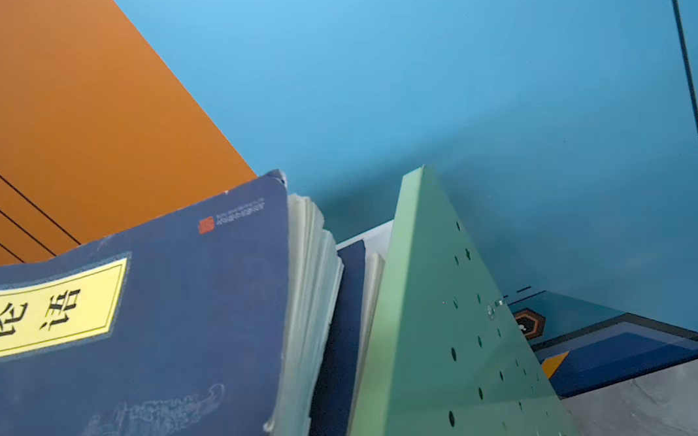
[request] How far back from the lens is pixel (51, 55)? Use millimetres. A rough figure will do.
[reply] Approximately 366 millimetres
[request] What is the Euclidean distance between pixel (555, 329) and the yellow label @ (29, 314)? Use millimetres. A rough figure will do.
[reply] Approximately 427 millimetres
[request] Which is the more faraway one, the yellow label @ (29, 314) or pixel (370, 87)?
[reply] Pixel (370, 87)
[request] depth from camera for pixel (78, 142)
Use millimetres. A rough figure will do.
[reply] Approximately 403 millimetres
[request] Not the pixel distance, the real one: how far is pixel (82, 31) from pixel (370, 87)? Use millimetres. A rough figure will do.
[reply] Approximately 209 millimetres
